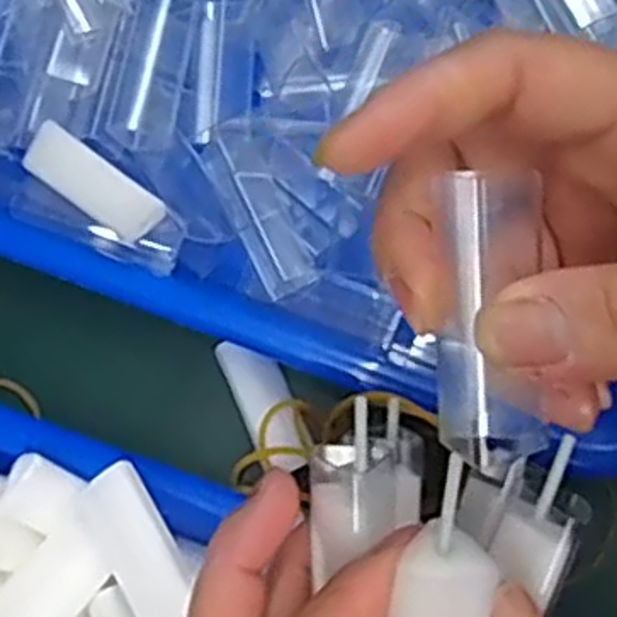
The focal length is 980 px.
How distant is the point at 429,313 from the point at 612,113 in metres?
0.05

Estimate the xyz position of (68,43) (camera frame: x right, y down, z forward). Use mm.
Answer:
(-85, -94, 339)

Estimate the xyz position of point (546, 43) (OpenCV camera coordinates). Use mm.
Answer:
(45, -50, 179)

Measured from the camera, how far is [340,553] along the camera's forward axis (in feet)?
0.73

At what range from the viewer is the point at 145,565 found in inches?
10.68

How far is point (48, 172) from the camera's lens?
310 millimetres

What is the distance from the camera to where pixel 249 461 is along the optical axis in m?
0.32

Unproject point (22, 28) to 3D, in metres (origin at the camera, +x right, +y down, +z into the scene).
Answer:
(-0.103, -0.101, 0.344)

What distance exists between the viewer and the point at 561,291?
0.17 metres

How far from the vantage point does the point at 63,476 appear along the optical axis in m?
0.30

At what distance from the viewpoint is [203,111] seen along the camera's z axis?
32.8 centimetres

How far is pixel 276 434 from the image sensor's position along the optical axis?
315mm

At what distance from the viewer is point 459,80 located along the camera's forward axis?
0.17 meters
